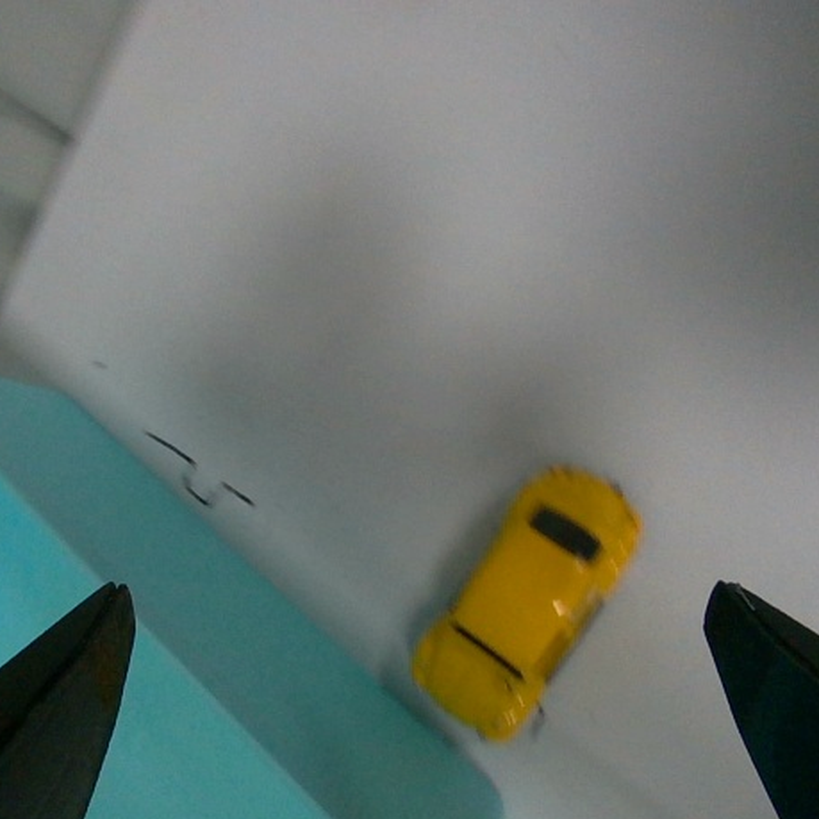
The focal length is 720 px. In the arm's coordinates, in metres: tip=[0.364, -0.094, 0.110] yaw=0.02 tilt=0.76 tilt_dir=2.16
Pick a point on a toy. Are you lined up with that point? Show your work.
Toy: at (532, 598)
Where the gripper would land, going straight down: (567, 545)
Error right in the picture ~ -0.011 m
Error up in the picture ~ -0.018 m
Picture right, in the arm's axes = (cos(yaw), sin(yaw)) = (cos(0.02), sin(0.02)) = (1.000, 0.020)
Picture up, in the arm's axes = (-sin(yaw), cos(yaw)) = (-0.020, 1.000)
Move = error right * picture right + error up * picture up = -0.011 * (1.000, 0.020) + (-0.018) * (-0.020, 1.000) = (-0.011, -0.018) m
Target = tip + move = (0.364, -0.094) + (-0.011, -0.018) = (0.353, -0.112) m
Length of the move = sqrt((-0.011)**2 + (-0.018)**2) = 0.021 m
Lined up (within 0.02 m)? 0.021 >= 0.02, so no
